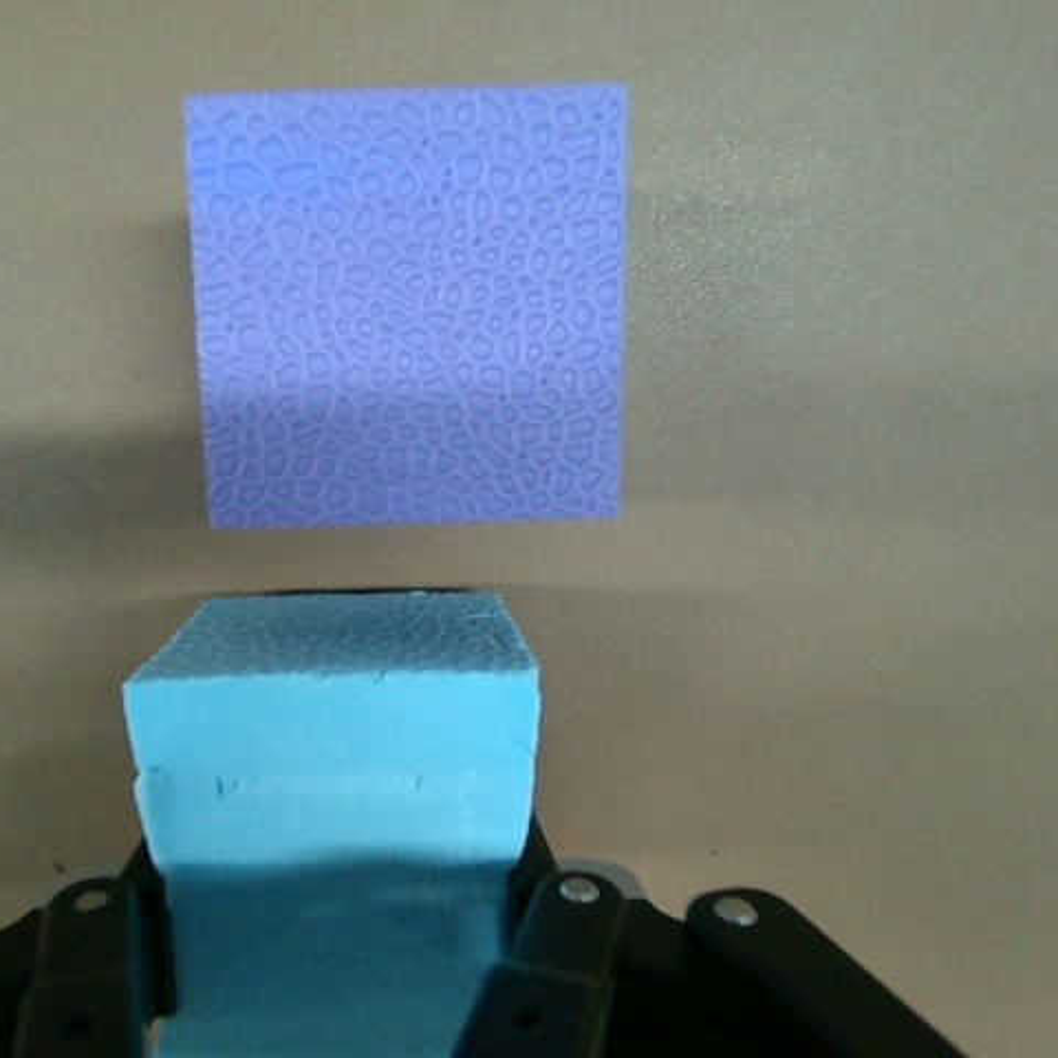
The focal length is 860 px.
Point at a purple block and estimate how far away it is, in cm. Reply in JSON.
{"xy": [408, 247], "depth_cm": 10.7}
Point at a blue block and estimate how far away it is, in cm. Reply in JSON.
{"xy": [333, 748], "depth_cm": 11.8}
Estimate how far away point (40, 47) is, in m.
0.16
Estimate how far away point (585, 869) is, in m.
0.12
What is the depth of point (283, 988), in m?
0.12
